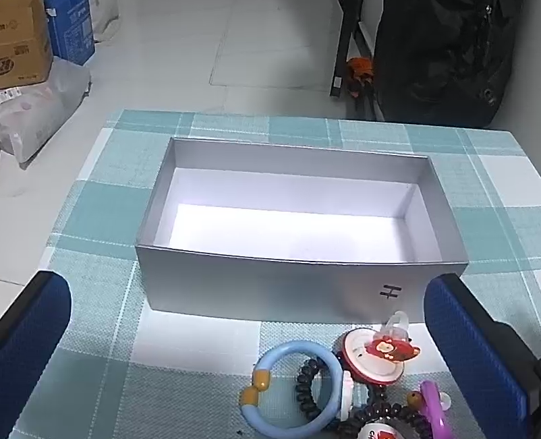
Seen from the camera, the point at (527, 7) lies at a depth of 17.8 inches.
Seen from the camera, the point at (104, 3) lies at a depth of 52.7 inches.
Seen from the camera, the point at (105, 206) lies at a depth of 12.0 inches.
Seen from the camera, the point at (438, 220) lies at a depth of 10.1 inches.
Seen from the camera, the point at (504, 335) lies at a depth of 3.2 inches.
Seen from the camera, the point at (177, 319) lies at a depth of 9.8 inches.
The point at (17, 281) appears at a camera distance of 28.2 inches.
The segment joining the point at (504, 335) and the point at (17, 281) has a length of 33.4 inches.
